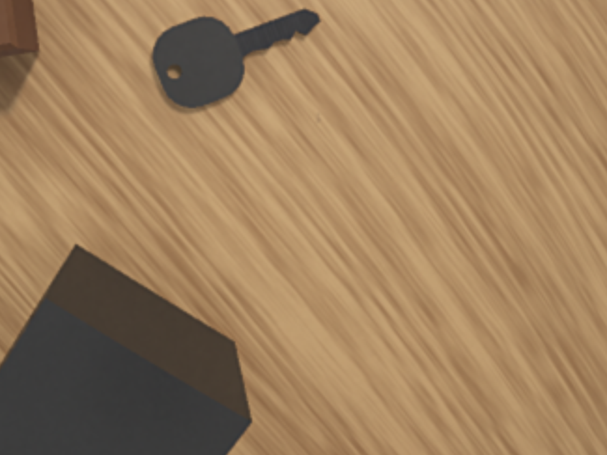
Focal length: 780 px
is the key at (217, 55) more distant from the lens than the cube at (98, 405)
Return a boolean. true
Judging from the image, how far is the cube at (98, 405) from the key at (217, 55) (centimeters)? My estimate is 9.9 centimeters.
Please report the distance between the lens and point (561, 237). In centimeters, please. About 24.1 centimeters.
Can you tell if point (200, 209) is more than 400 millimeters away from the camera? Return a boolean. false
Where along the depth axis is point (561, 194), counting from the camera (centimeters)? The camera is 23.8 centimeters from point (561, 194).
